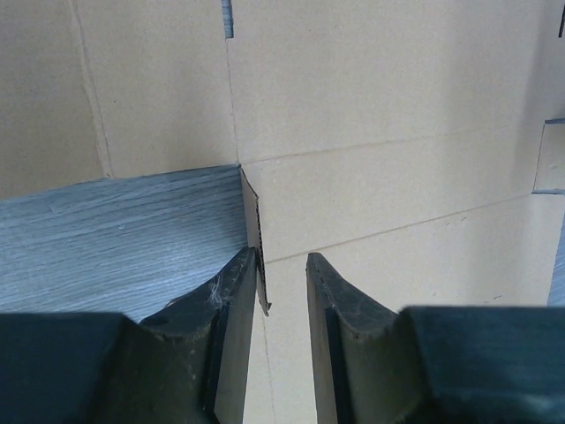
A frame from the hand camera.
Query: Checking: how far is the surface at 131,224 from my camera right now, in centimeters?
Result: 17.0 cm.
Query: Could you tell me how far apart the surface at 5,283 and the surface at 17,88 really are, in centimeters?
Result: 8.6 cm.
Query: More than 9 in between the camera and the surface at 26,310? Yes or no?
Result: No.
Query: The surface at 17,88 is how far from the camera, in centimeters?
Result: 13.7 cm.
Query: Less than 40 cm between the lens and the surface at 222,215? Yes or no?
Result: Yes.
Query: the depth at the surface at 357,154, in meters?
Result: 0.211 m.
